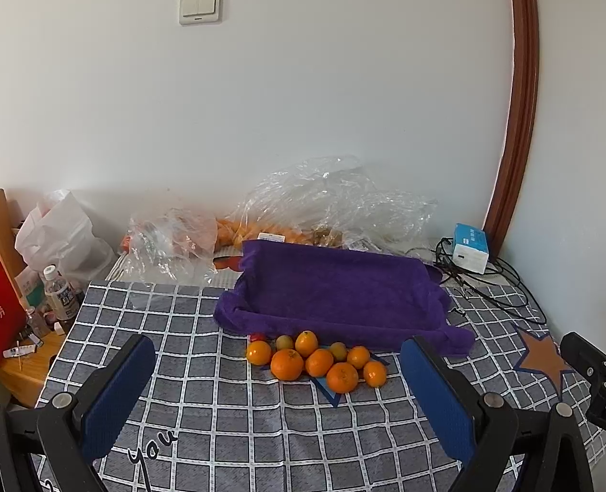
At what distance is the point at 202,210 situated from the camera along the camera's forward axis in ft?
2.11

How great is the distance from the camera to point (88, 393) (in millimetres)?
60

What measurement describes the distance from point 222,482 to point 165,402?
4.86 inches

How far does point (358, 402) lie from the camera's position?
33.0cm

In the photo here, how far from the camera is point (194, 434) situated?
263mm

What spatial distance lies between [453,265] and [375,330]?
0.34m

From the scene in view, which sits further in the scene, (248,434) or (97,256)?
(97,256)

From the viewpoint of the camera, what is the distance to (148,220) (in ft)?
1.70

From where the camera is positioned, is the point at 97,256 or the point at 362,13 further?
the point at 97,256

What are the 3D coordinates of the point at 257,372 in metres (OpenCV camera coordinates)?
(-0.057, 0.166, 0.359)

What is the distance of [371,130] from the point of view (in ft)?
2.01

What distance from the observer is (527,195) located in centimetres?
61.7

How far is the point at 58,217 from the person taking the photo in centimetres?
46.0

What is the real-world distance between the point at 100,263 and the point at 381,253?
63.5 cm

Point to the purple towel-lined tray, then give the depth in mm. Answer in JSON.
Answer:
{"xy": [341, 289], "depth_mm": 519}

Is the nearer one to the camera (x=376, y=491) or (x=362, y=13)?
(x=376, y=491)

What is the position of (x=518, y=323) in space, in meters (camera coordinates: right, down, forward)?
(0.441, 0.151, 0.465)

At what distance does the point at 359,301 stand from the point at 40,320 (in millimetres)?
738
